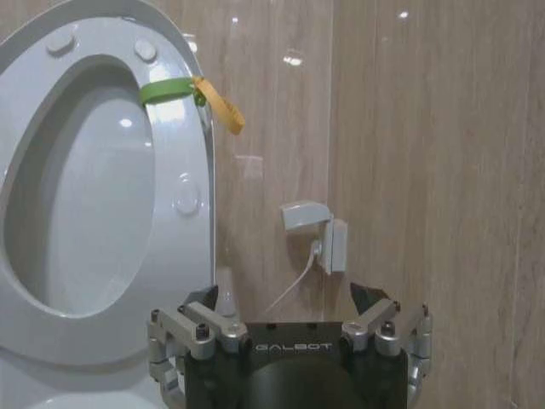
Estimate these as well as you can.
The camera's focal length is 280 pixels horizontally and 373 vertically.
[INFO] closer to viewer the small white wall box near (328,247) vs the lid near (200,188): The lid.
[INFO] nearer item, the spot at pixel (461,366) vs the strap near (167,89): The spot at pixel (461,366).
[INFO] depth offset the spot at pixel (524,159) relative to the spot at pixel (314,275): -48.1 cm.
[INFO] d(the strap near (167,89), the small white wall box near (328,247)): 43.9 cm.
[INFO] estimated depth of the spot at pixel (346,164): 75.9 cm.
